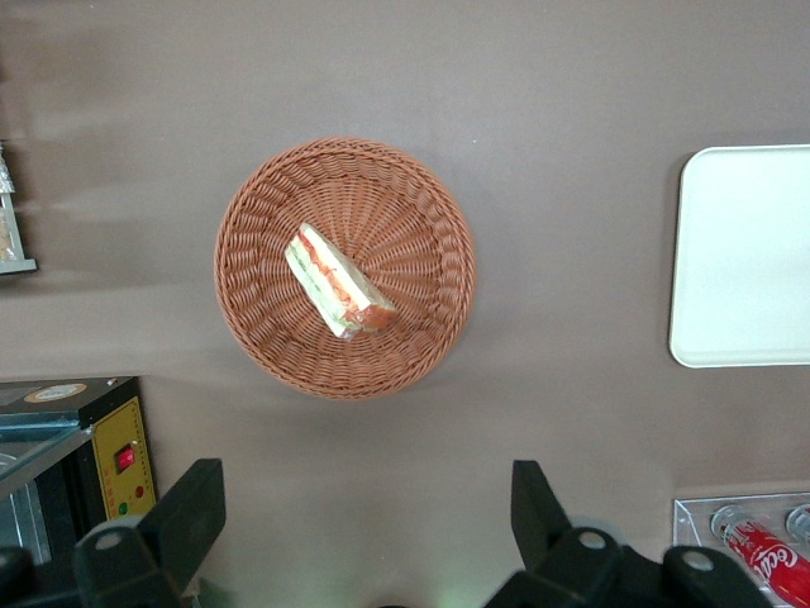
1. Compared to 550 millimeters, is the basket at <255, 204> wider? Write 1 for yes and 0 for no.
0
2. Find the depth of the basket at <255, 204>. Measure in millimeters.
552
